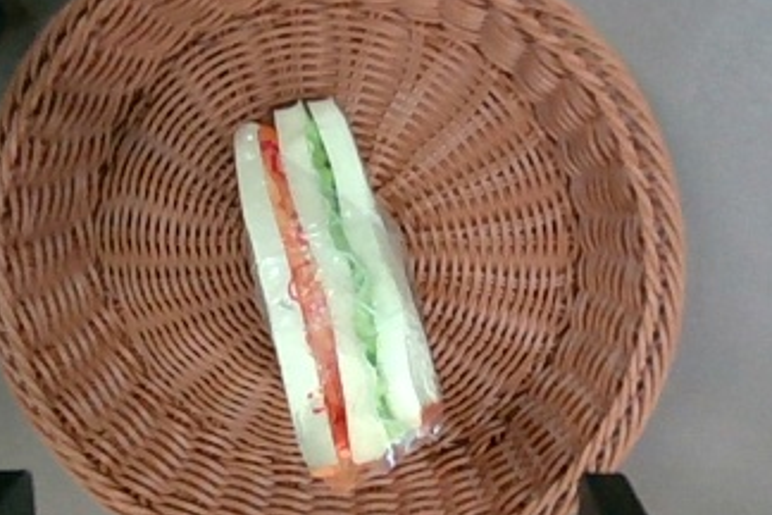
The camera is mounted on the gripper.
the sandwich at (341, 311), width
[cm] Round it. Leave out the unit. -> 5
